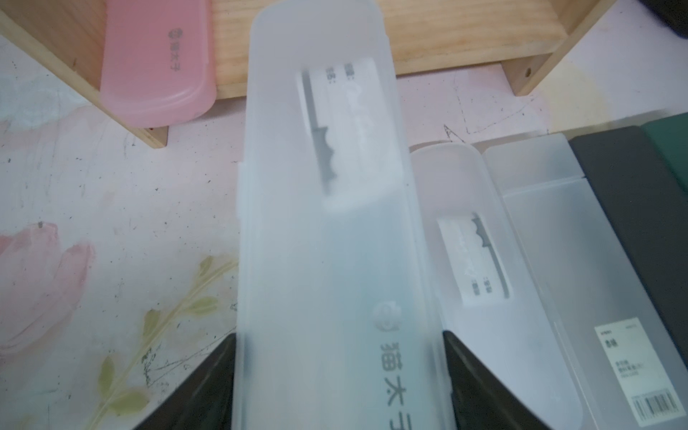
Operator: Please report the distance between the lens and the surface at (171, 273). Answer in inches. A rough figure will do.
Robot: 8
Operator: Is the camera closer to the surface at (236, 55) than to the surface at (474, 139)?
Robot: yes
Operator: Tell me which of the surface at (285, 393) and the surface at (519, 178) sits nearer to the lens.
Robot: surface at (285, 393)
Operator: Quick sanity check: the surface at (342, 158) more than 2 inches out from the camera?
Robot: yes
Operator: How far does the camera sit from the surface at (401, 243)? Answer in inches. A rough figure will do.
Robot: 4
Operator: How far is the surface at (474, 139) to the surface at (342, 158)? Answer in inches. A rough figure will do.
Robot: 8
